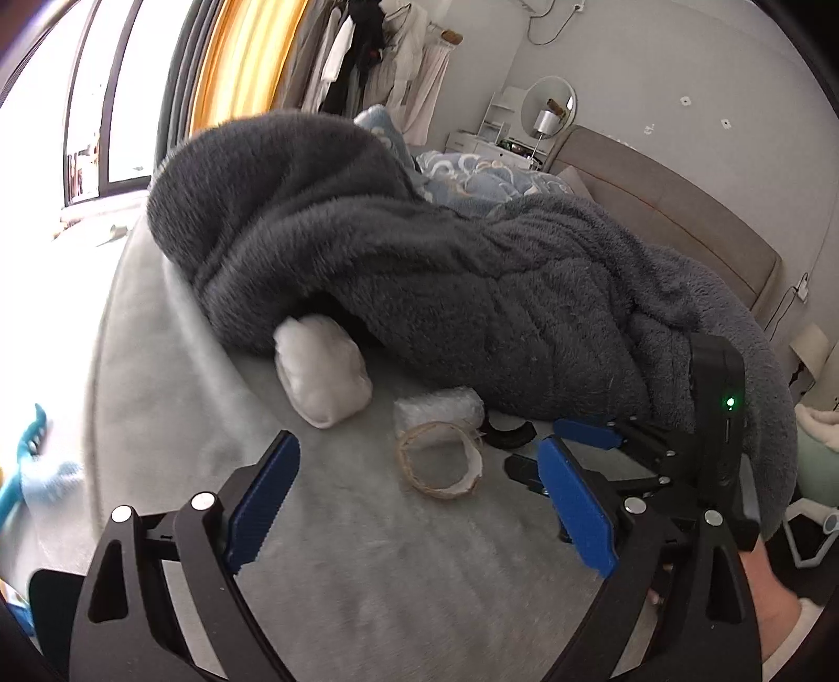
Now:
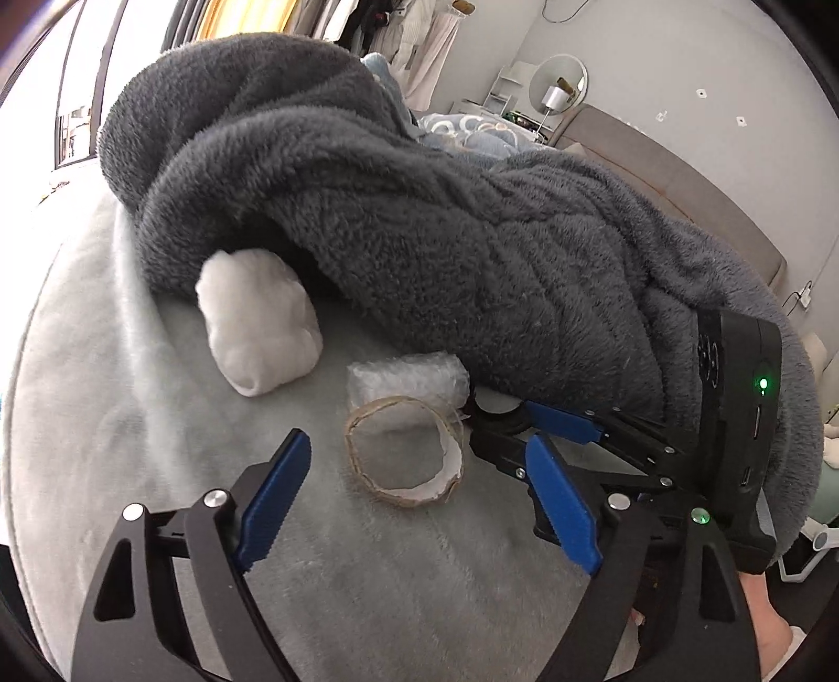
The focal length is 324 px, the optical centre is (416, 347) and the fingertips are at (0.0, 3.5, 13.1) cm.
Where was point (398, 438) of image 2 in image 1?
[435, 452]
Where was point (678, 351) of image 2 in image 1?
[660, 367]
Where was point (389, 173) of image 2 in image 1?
[418, 258]
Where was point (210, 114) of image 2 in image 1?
[261, 196]
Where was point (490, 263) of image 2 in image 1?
[494, 315]
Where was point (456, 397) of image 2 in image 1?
[475, 419]
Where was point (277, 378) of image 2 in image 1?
[343, 413]
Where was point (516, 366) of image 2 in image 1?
[519, 393]
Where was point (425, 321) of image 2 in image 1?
[449, 365]
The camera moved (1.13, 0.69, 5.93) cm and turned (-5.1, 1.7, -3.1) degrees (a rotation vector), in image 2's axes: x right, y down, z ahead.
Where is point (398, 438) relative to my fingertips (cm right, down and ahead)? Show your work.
Same point in image 1: (435, 452)
Lens distortion: small
With the camera's turn undone = (435, 452) rotated by (5.1, -1.7, 3.1) degrees = (420, 421)
Disparity in x = 420 - 398 = 22 px
Pixels from centre = 420 - 416 = 4 px
Depth = (focal length * move right - pixels from centre * move ahead) / disparity = (324 * 1.13 - 4 * 5.93) / 22 = (366.12 - 23.72) / 22 = 342.4 / 22 = 15.6 cm
Right of the camera ~ -0.9 cm
Down from the camera ~ 4.5 cm
From the fingertips = (right, down, depth) - fingertips = (-0.9, 4.5, 15.6) - (0.0, 3.5, 13.1) = (-0.9, 1.0, 2.5) cm
Between the fingers? no
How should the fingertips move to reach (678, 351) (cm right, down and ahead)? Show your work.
Same point in image 1: (660, 367)
Lens distortion: too large to triangulate
Depth ~ 23.0 cm
Right of the camera ~ 24.6 cm
Down from the camera ~ 0.3 cm
From the fingertips = (right, down, depth) - fingertips = (24.6, 0.3, 23.0) - (0.0, 3.5, 13.1) = (24.6, -3.2, 9.9) cm
Between the fingers? no
